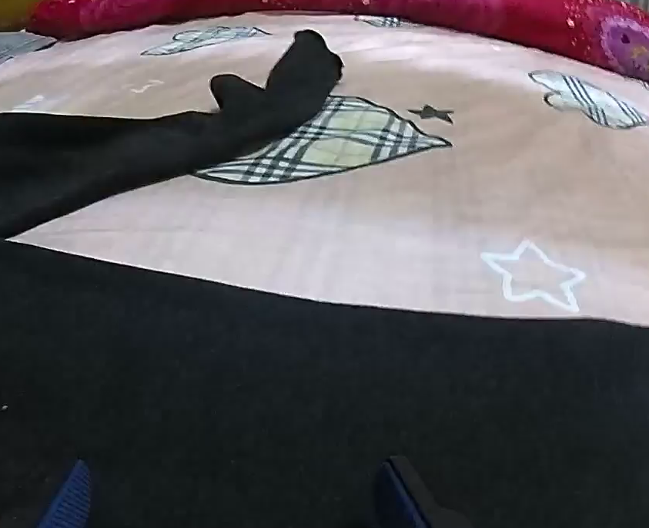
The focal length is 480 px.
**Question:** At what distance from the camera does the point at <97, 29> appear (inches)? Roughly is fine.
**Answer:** Depth: 33 in.

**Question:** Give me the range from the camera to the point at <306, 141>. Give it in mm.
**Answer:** Depth: 355 mm.

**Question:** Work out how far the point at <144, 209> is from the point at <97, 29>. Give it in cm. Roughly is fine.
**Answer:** approx 83 cm

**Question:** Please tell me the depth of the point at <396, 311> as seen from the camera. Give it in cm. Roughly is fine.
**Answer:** Roughly 19 cm.

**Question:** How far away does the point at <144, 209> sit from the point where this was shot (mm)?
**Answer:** 264 mm, roughly.

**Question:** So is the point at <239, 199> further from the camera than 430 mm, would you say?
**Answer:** No

